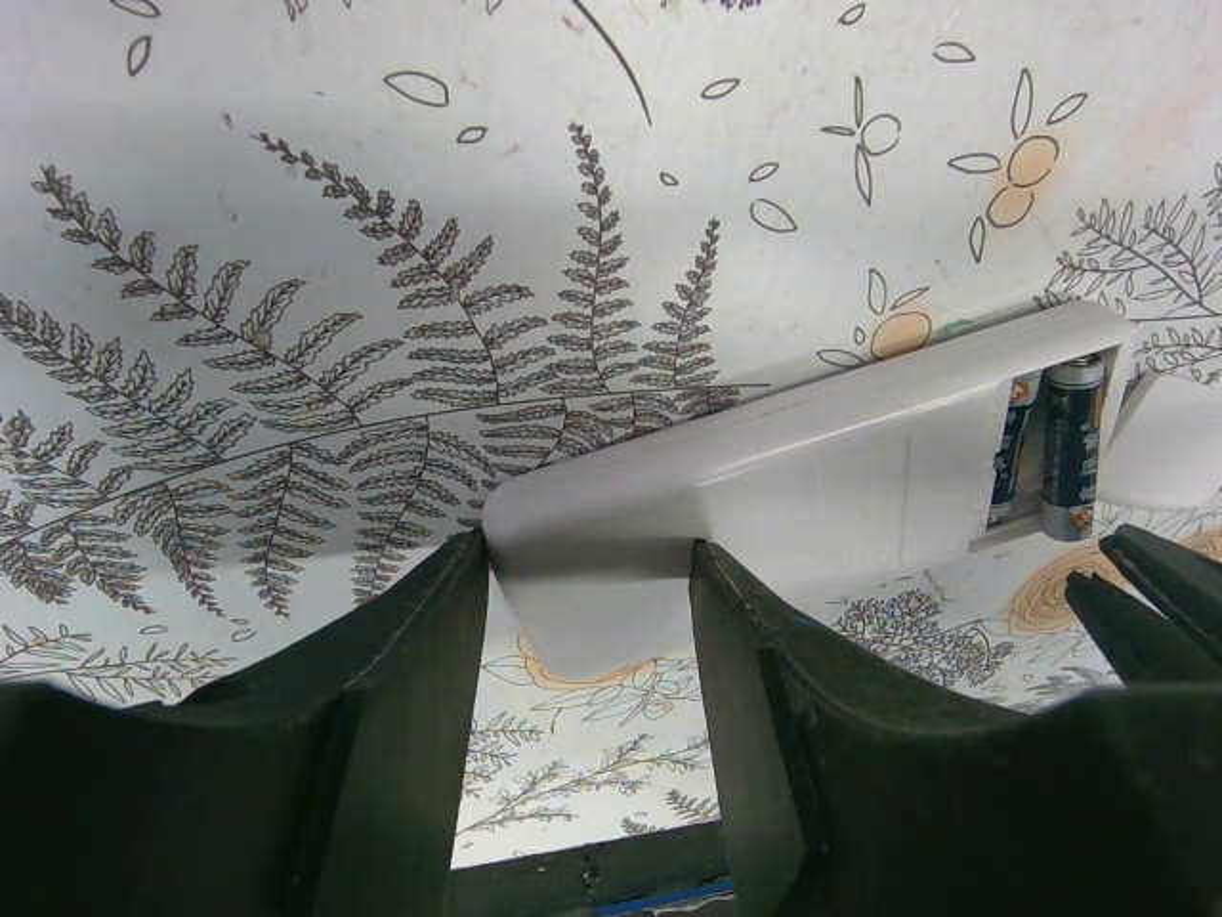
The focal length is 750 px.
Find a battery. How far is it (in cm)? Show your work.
Position in the image: (1075, 383)
Edges: (1045, 447), (1098, 448)
Size in pixels = √((1098 - 1045)² + (448 - 447)²) = 53 px
Real size ≈ 1.1 cm
Depth = focal length · real size / size in pixels = 750 · 1.1 / 53 = 15.6 cm
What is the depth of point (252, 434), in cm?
12.9
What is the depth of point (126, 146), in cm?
9.8
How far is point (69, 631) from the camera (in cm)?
14.8
